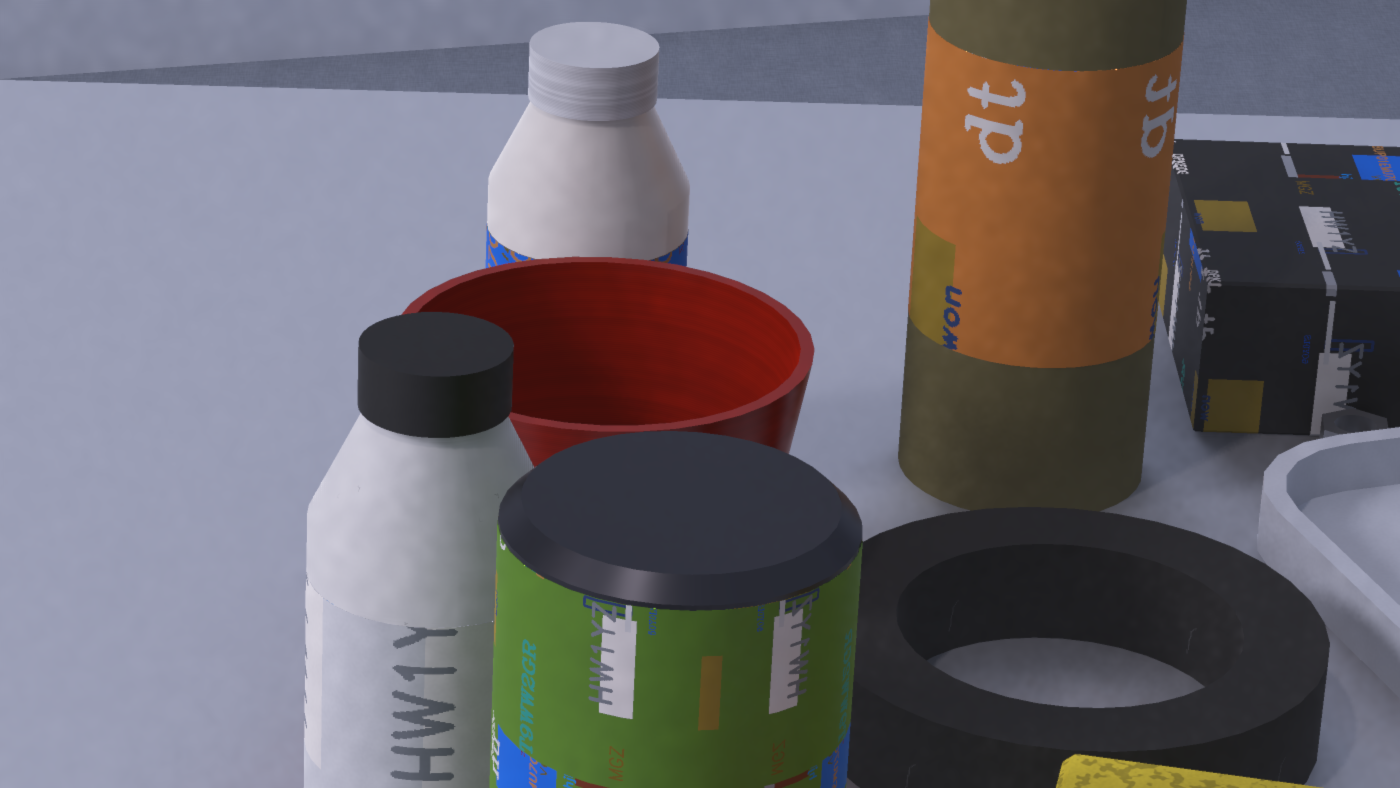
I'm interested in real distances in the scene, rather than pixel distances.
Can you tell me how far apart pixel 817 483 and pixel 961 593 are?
20.3cm

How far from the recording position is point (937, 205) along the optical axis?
3.559 feet

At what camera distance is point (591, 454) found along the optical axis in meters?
0.84

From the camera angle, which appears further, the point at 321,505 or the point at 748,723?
the point at 321,505

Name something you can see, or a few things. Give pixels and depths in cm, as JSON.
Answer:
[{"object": "bottle", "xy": [410, 560], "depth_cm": 88.2}]

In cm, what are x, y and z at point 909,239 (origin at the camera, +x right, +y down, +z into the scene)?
(5.7, -4.2, 125.5)

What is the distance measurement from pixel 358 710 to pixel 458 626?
28 mm

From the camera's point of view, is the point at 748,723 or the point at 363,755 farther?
the point at 363,755

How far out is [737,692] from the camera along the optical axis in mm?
811

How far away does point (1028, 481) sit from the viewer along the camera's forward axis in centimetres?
109.9

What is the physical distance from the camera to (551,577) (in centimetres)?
80.9

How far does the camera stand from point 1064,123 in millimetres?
1060

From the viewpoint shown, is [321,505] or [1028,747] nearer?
[321,505]

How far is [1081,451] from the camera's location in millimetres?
1098

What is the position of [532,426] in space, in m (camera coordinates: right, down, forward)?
(-0.035, 0.007, 0.960)

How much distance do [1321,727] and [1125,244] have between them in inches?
5.16

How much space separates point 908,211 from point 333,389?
7.82 inches

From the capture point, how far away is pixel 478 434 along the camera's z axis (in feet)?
2.90
